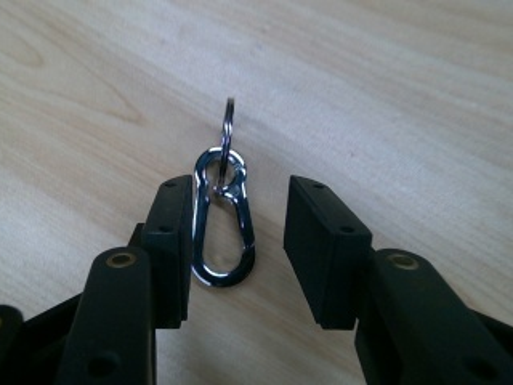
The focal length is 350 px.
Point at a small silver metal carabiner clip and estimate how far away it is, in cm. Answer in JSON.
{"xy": [222, 218], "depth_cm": 12.6}
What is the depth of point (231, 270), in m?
0.123
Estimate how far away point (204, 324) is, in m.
0.120
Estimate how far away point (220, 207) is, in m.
0.127
